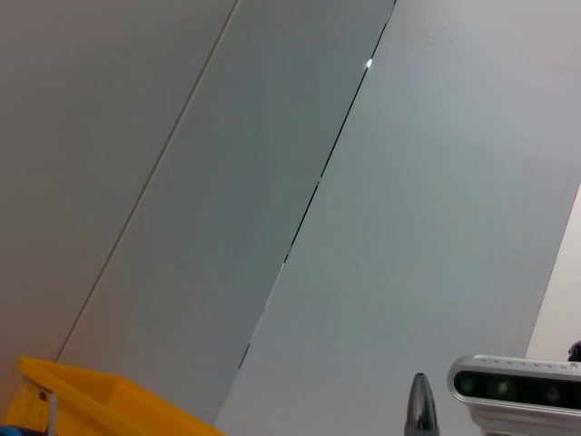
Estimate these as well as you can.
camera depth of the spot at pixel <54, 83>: 47.3 cm
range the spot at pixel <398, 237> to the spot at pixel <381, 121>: 22.0 cm
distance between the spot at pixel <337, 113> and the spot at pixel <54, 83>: 57.8 cm
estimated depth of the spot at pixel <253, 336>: 92.2 cm
